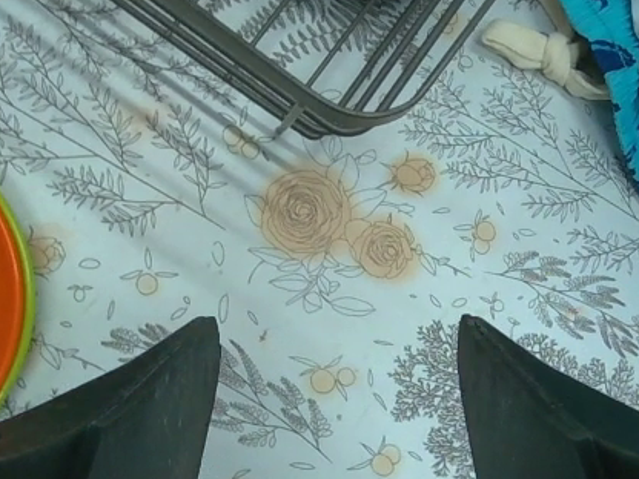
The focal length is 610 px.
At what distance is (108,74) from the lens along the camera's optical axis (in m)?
0.274

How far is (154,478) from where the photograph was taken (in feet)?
0.326

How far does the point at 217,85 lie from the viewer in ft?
0.922

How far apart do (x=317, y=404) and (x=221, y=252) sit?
81 millimetres

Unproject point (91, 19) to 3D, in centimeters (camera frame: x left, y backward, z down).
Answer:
(10.2, -27.6, -9.9)

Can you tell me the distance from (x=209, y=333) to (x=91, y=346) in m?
0.145

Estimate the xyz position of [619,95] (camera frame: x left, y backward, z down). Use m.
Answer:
(-0.143, -0.282, -0.068)

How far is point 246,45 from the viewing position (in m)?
0.165

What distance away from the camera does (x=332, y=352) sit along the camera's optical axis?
0.905 ft

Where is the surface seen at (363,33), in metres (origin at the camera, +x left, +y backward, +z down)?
(-0.021, -0.294, -0.100)

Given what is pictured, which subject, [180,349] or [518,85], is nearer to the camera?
[180,349]

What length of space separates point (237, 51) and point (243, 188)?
0.115 m

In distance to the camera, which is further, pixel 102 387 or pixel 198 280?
pixel 198 280

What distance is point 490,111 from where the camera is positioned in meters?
0.300

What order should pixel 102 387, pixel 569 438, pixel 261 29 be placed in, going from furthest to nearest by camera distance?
pixel 261 29, pixel 102 387, pixel 569 438

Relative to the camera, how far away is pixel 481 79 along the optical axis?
301mm

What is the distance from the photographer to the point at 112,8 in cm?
27.8

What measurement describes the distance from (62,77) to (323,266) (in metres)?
0.143

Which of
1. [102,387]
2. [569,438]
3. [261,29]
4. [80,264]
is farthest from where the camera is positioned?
[261,29]

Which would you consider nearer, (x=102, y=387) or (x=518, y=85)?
(x=102, y=387)

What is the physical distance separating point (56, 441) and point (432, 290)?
23.0cm

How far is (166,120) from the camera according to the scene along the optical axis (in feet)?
0.906

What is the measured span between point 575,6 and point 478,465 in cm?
24.3
